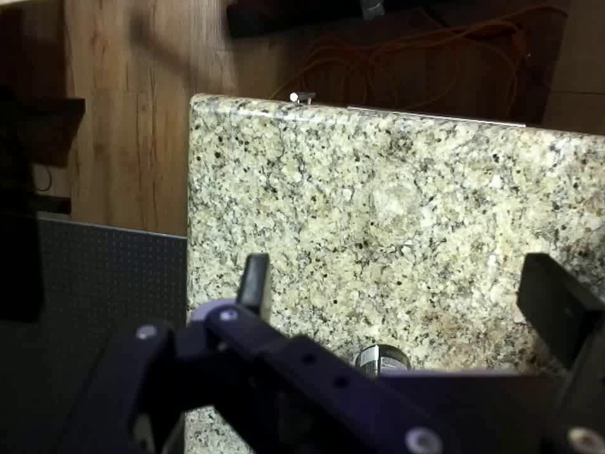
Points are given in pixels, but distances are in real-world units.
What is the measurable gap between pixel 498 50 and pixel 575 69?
24.0 centimetres

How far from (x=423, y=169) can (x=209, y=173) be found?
8.96 inches

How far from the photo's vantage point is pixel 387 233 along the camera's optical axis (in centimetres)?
49.2

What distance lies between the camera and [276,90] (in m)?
1.340

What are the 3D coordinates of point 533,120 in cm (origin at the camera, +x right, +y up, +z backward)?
(63.5, 29.2, -125.9)

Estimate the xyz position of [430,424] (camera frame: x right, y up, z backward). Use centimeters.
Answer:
(2.0, -3.1, -7.2)

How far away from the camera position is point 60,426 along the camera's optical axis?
1826mm

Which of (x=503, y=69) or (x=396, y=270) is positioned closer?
(x=396, y=270)

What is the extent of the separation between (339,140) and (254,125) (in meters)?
0.090

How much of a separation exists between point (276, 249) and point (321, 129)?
0.464 feet

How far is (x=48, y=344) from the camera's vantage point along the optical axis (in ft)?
5.633

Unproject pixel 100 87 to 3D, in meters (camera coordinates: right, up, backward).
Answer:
(-0.610, 0.420, -1.412)

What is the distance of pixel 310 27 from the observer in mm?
1279

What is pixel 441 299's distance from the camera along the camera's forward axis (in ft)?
1.653

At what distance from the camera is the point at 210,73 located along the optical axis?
1.351m

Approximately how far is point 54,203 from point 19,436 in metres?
1.016

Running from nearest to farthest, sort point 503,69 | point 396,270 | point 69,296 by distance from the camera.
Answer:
point 396,270
point 503,69
point 69,296

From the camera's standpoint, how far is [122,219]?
1.535 m

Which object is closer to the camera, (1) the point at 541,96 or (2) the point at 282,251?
(2) the point at 282,251

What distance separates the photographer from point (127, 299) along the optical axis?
63.34 inches

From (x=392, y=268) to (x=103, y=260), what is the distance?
52.21 inches

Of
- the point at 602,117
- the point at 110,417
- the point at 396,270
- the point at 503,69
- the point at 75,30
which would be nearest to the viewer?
the point at 110,417

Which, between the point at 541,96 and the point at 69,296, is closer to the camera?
the point at 541,96
